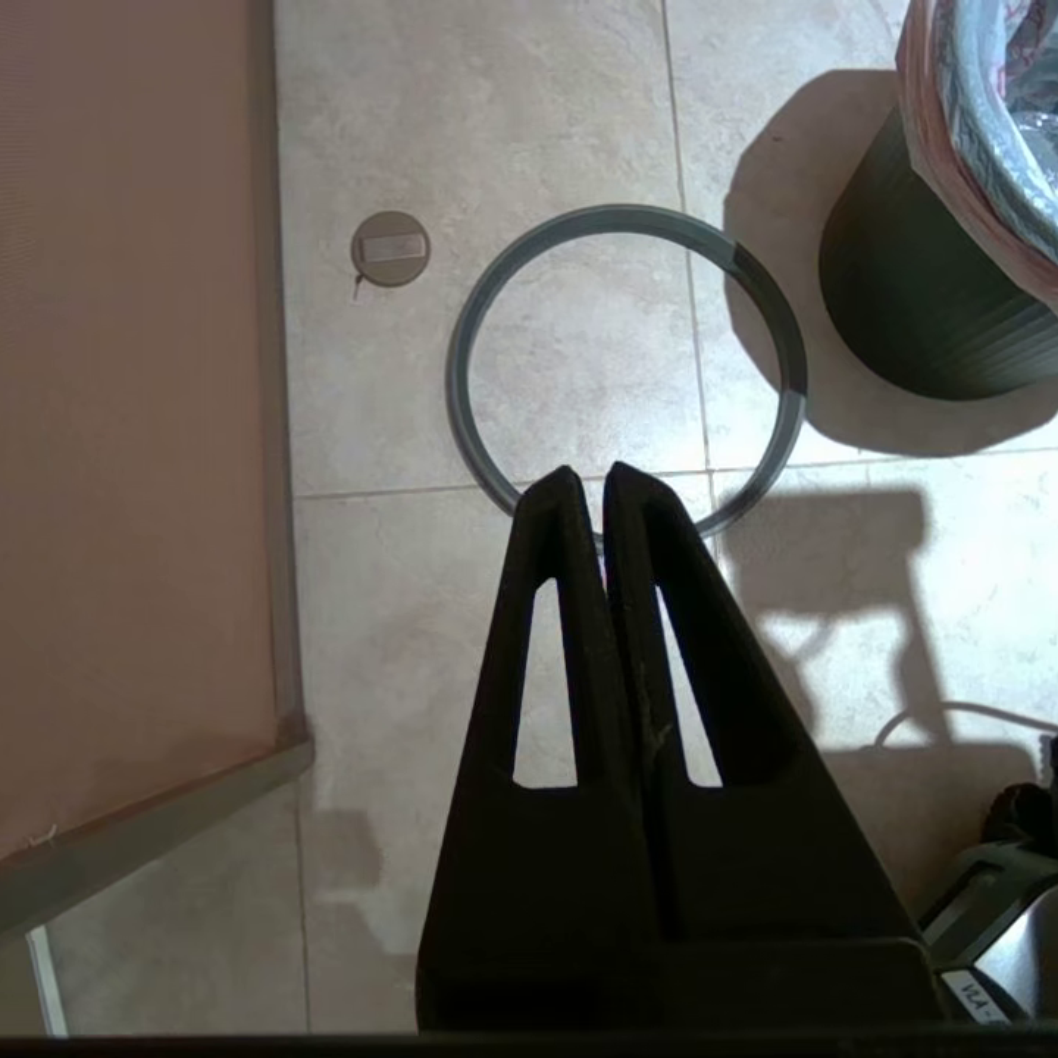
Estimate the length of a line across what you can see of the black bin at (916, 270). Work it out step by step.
Actual size ~ 18.3 cm
Edges: (836, 202), (1044, 379)
Size in pixels = sqrt((1044 - 836)**2 + (379 - 202)**2) = 273 px
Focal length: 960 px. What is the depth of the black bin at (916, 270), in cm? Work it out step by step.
Depth = focal length * actual size / size in pixels = 960 * 18.3 / 273 = 64.4 cm
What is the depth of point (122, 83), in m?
0.443
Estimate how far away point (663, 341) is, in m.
0.707
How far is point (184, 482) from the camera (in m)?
0.478
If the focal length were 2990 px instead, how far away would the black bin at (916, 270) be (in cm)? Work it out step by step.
Depth = focal length * actual size / size in pixels = 2990 * 18.3 / 273 = 200.4 cm
